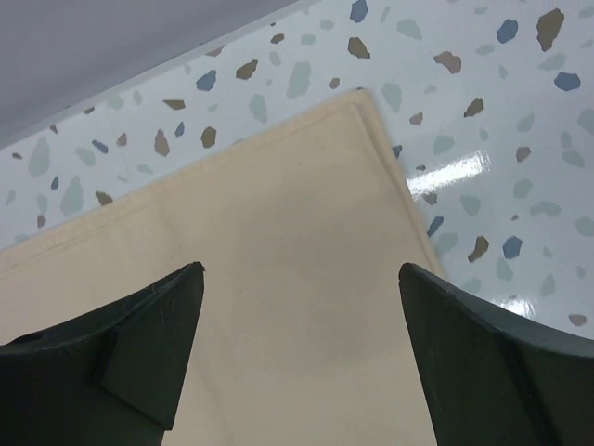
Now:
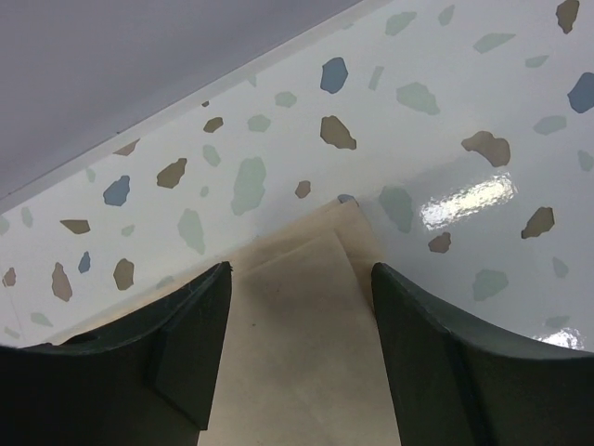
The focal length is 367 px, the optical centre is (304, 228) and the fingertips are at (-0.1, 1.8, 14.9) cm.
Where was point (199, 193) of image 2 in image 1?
[265, 84]
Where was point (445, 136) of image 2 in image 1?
[424, 53]
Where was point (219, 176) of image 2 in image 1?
[279, 72]
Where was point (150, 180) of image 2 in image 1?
[231, 74]
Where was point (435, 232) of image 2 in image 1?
[414, 112]
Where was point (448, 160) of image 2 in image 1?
[425, 68]
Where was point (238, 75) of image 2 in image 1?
[296, 6]
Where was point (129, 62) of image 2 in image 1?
out of view
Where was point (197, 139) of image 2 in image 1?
[265, 48]
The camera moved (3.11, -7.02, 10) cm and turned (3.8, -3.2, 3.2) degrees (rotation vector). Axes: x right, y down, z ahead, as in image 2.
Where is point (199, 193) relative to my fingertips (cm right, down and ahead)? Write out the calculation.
Same point in image 1: (265, 84)
Lens distortion: small
Corrected for the turn = (265, 84) rotated by (-3.8, 3.2, -3.2) degrees = (279, 114)
Parallax in x = 279 - 199 = 80 px
Pixels from centre = 279 - 304 = -25 px
Depth = (focal length * move right - pixels from centre * move ahead) / parallax = (367 * 3.11 - (-25) * 10) / 80 = (1141.37 - (-250)) / 80 = 1391.37 / 80 = 17.4 cm
Right of the camera = (x - centre x) * depth / focal length = (199 - 304) * 17.4 / 367 = -5.0 cm
Down from the camera = (y - centre y) * depth / focal length = (193 - 228) * 17.4 / 367 = -1.7 cm
Offset = (right, down, depth) - fingertips = (-5.0, -1.7, 17.4) - (-0.1, 1.8, 14.9) = (-4.9, -3.5, 2.5) cm
Would closing now pinch that exact spot? no
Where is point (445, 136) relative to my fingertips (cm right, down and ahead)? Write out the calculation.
Same point in image 1: (424, 53)
Lens distortion: small
Corrected for the turn = (424, 53) rotated by (-3.8, 3.2, -3.2) degrees = (434, 72)
Parallax in y = 72 - 136 = -64 px
Pixels from centre = 72 - 228 = -156 px
Depth = (focal length * move down - pixels from centre * move ahead) / parallax = (367 * (-7.02) - (-156) * 10) / (-64) = (-2576.34 - (-1560)) / (-64) = -1016.34 / (-64) = 15.9 cm
Right of the camera = (x - centre x) * depth / focal length = (445 - 304) * 15.9 / 367 = 6.1 cm
Down from the camera = (y - centre y) * depth / focal length = (136 - 228) * 15.9 / 367 = -4.0 cm
Offset = (right, down, depth) - fingertips = (6.1, -4.0, 15.9) - (-0.1, 1.8, 14.9) = (6.2, -5.8, 1.0) cm
Would closing now pinch that exact spot? no
